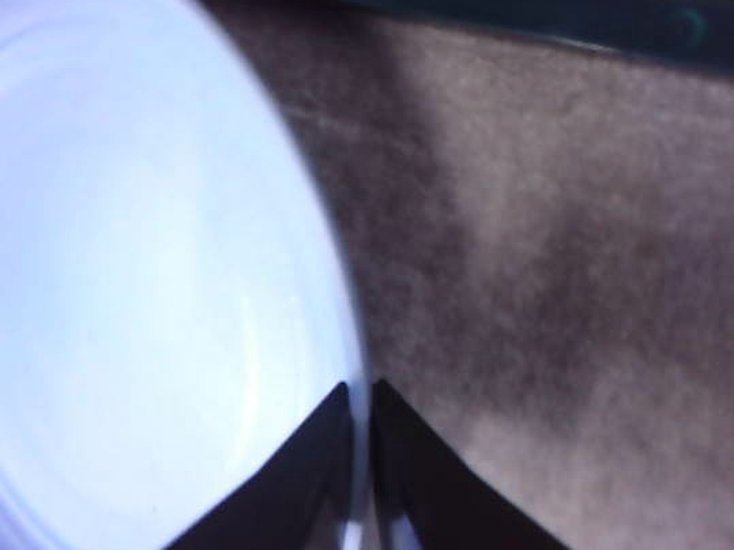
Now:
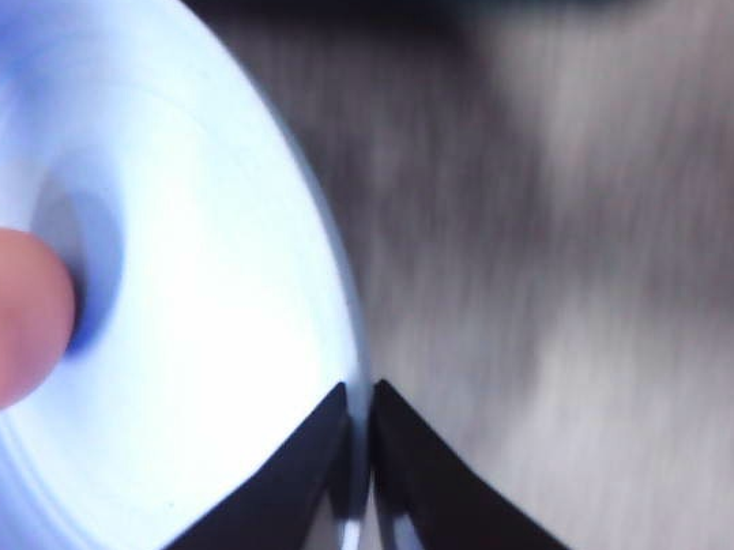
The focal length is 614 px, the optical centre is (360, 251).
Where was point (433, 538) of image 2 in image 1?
on the gripper
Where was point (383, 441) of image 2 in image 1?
on the gripper
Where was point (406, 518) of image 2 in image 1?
on the gripper
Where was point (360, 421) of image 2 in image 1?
on the gripper
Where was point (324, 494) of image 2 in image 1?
on the gripper
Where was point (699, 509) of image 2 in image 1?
out of view
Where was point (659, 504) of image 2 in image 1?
out of view
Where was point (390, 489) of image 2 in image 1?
on the gripper
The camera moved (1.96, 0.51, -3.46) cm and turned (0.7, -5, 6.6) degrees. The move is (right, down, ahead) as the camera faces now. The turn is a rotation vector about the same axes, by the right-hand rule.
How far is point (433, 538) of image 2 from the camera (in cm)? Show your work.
In image 1: it moves with the camera, so can't triangulate
Depth by eye ≈ 7.0 cm
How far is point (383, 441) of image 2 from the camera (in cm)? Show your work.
In image 1: it moves with the camera, so can't triangulate
Depth by eye ≈ 9.7 cm
